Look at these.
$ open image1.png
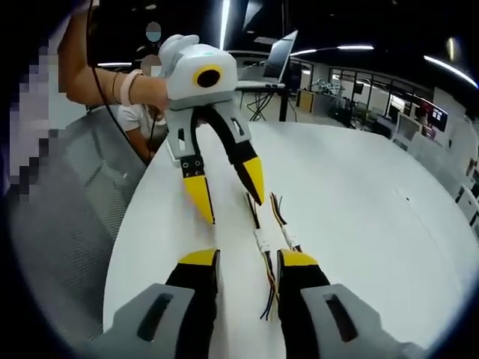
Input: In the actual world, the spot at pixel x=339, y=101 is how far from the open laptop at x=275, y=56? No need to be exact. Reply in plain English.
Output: From the spot at pixel x=339, y=101 to the open laptop at x=275, y=56 it is 5181 mm.
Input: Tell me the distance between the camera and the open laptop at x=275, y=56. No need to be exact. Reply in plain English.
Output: The open laptop at x=275, y=56 lies at roughly 551 mm from the camera.
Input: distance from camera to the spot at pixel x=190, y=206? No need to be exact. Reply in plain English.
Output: As far as I can tell, the spot at pixel x=190, y=206 is 221 mm from the camera.
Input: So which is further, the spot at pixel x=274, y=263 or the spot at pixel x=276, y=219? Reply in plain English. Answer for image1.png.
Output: Of the spot at pixel x=274, y=263 and the spot at pixel x=276, y=219, the one sitting further away is the spot at pixel x=276, y=219.
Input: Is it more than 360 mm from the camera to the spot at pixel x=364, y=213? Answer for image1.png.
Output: No.
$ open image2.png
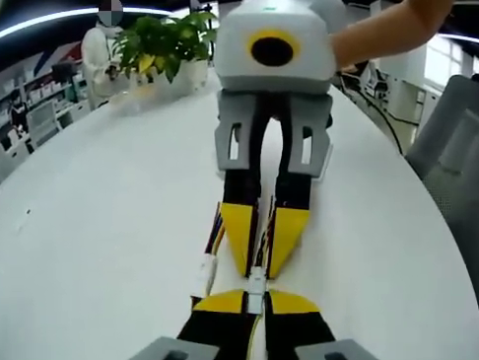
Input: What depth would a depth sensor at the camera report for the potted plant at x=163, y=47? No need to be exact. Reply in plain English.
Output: The depth of the potted plant at x=163, y=47 is 496 mm.
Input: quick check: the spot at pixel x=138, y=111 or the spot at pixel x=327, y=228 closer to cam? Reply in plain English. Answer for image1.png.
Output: Of the spot at pixel x=138, y=111 and the spot at pixel x=327, y=228, the camera is closer to the spot at pixel x=327, y=228.
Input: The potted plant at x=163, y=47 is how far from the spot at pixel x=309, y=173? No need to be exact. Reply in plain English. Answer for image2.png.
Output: The potted plant at x=163, y=47 lies at a distance from the spot at pixel x=309, y=173 of about 602 mm.
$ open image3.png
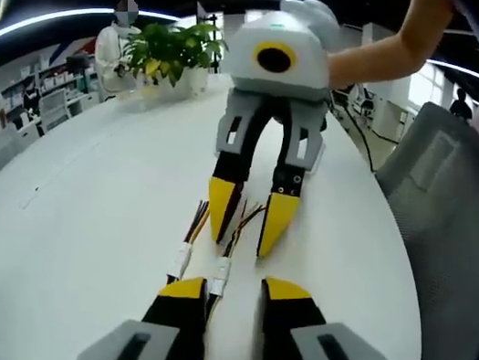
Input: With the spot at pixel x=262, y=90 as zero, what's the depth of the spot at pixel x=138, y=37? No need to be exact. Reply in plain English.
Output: Behind the spot at pixel x=262, y=90, at a greater camera distance, sits the spot at pixel x=138, y=37, by 304 mm.
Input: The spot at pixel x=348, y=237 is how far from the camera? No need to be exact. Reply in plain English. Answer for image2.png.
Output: In camera coordinates, the spot at pixel x=348, y=237 has a depth of 145 mm.
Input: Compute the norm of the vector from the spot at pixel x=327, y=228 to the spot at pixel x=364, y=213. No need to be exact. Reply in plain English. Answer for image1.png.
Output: The direct distance between the spot at pixel x=327, y=228 and the spot at pixel x=364, y=213 works out to 93 mm.
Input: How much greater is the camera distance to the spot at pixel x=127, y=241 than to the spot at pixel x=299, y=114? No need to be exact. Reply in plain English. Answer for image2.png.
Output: With the spot at pixel x=299, y=114 set to zero depth, the spot at pixel x=127, y=241 sits at 29 mm.
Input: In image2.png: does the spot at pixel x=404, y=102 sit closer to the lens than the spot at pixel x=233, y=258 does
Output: No.
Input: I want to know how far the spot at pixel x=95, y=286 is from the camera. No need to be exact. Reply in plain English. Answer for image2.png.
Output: The estimated depth of the spot at pixel x=95, y=286 from the camera is 123 mm.
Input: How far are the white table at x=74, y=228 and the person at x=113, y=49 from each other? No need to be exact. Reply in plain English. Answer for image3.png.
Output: The straight-line distance between the white table at x=74, y=228 and the person at x=113, y=49 is 1415 mm.
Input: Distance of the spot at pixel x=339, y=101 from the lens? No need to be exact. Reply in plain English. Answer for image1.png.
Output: Relative to the camera, the spot at pixel x=339, y=101 sits at a depth of 4151 mm.
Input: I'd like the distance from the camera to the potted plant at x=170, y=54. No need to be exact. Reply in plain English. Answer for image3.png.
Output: The scene depth at the potted plant at x=170, y=54 is 502 mm.
